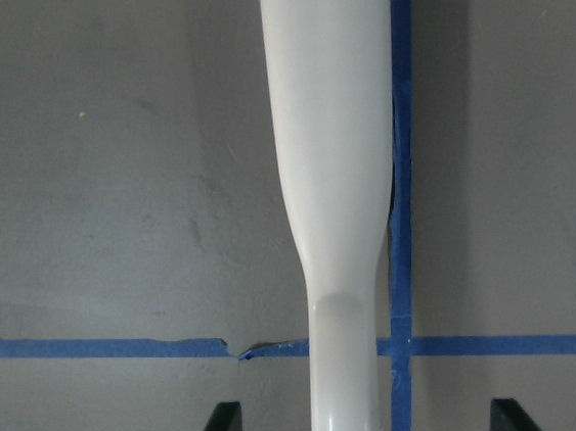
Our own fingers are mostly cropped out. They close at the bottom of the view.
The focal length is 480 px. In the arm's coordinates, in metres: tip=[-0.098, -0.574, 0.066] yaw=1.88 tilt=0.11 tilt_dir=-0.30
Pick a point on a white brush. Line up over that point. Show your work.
White brush: pixel (328, 46)
Spot straight below the gripper: (364, 417)
Offset right in the image ≈ -0.009 m
Offset up in the image ≈ 0.119 m
Image right, in the arm's axes = (cos(yaw), sin(yaw)) = (cos(1.88), sin(1.88)) = (-0.304, 0.953)
Image up, in the arm's axes = (-sin(yaw), cos(yaw)) = (-0.953, -0.304)
Move = offset right × image right + offset up × image up = -0.009 × (-0.304, 0.953) + 0.119 × (-0.953, -0.304) = (-0.111, -0.045) m
Target = tip + move = (-0.098, -0.574) + (-0.111, -0.045) = (-0.209, -0.619) m
Length of the move = √((-0.111)² + (-0.045)²) = 0.120 m
Lined up already (within 0.02 m)? 0.120 ≥ 0.02, so no
